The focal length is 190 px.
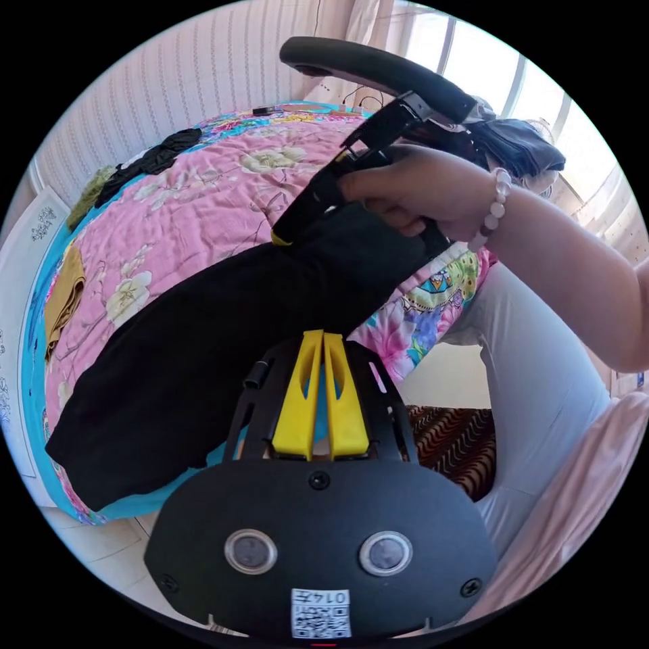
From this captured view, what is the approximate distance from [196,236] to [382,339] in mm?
354

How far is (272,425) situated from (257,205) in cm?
36.8

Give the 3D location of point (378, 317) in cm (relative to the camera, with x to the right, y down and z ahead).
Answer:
(7.1, -2.0, 25.3)

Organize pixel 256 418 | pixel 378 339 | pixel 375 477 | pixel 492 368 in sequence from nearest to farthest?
pixel 375 477 < pixel 256 418 < pixel 378 339 < pixel 492 368

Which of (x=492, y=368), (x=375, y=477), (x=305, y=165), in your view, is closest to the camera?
(x=375, y=477)

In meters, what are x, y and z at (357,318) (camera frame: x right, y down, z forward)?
(0.039, -0.017, 0.231)

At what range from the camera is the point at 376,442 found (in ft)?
0.205

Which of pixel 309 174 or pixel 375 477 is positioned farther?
pixel 309 174

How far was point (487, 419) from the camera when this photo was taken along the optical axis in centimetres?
29.6

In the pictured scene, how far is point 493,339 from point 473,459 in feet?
0.814

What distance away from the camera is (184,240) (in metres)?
0.257

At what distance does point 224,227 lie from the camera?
0.270 meters

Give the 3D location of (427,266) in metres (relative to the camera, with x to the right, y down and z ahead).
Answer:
(0.168, -0.109, 0.281)

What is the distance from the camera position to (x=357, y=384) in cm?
8.5

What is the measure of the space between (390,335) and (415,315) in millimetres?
59

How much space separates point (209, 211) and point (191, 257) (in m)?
0.132

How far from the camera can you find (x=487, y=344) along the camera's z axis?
1.113 feet

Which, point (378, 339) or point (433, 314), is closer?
point (378, 339)

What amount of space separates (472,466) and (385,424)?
356 mm

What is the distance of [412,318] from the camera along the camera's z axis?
28.4 centimetres

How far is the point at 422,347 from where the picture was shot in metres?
0.318

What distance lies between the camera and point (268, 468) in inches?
1.89

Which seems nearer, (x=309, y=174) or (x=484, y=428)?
(x=484, y=428)
